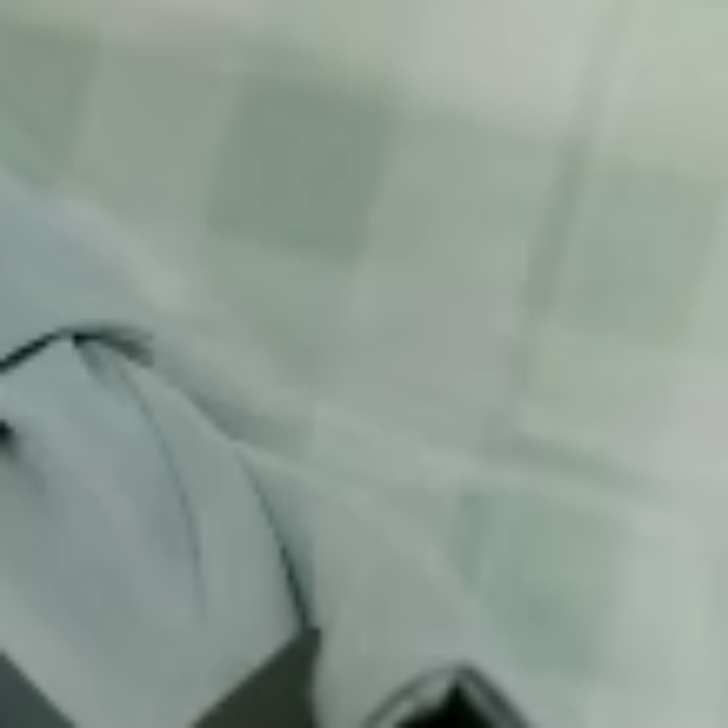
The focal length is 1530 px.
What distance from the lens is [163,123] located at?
1.234 ft

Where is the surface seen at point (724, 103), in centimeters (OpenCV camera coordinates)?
(8.2, -5.9, 35.1)

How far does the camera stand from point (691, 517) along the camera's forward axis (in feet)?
1.134

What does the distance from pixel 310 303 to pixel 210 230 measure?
0.031 m

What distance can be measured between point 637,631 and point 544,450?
4.6 centimetres

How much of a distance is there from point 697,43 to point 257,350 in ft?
0.410

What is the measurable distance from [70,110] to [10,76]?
0.059 feet

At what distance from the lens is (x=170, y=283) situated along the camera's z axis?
37.2 cm

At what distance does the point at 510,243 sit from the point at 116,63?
0.357ft

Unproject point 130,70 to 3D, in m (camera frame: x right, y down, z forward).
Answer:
(-0.058, -0.073, 0.379)

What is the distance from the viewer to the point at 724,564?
1.125 feet

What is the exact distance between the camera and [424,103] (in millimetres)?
365

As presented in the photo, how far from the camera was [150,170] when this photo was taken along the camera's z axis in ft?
1.234

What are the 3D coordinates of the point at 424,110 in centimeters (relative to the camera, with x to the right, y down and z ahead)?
(1.4, -6.0, 36.4)

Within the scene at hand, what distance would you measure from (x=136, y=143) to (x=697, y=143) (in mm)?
135

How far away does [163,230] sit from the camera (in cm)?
37.4

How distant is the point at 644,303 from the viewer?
35.0 centimetres

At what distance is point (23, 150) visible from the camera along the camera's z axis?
1.241 feet
